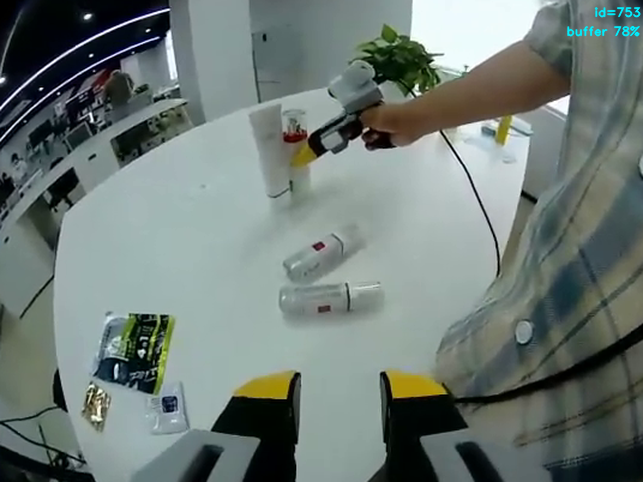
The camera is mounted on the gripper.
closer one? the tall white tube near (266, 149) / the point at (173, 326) It's the point at (173, 326).
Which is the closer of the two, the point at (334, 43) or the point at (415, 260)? I'd say the point at (415, 260).
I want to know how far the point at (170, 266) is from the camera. About 36.7 cm from the camera.
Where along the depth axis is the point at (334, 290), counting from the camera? Somewhere near 29.0 cm.
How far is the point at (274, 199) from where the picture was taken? The camera is 43.1 cm from the point at (274, 199).
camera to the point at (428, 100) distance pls It's 29.0 cm away.
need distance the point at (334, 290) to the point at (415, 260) It comes to 14.0 cm.
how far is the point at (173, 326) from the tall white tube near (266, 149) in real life 29.1 cm
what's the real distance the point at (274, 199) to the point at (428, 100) My estimate is 29.6 cm.
